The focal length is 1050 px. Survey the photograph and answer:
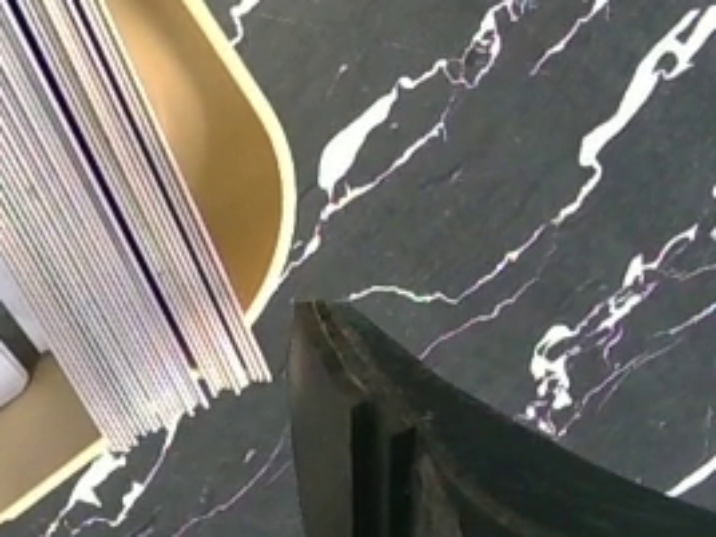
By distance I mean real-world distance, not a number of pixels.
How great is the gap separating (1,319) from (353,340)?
0.101 meters

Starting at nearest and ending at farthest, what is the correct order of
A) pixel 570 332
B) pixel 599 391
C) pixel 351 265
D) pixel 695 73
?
pixel 351 265 → pixel 695 73 → pixel 570 332 → pixel 599 391

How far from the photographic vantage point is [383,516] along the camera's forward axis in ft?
0.321

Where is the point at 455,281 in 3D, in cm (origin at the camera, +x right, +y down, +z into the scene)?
(2.4, 0.3, 27.6)

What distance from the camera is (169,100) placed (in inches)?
7.67

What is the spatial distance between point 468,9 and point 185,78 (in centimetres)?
7.8

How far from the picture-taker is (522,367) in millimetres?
305

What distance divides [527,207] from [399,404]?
179 mm

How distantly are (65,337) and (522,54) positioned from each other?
137mm

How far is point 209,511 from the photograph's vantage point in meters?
0.275

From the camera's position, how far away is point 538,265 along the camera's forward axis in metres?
0.288

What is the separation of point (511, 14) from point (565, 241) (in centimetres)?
7.0

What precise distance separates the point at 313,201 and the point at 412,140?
0.089 ft

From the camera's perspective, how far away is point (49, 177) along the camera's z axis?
0.143 m

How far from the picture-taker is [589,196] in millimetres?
284

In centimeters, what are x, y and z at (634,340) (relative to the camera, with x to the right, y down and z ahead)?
(7.8, 2.0, 32.2)

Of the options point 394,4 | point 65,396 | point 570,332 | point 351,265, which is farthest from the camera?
point 570,332

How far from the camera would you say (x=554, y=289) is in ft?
0.970

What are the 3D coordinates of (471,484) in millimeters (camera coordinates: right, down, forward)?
(8, 16, 82)

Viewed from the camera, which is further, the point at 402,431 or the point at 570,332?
the point at 570,332

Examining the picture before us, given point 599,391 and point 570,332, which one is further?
point 599,391

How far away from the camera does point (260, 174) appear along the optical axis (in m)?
0.185

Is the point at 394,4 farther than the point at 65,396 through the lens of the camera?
Yes
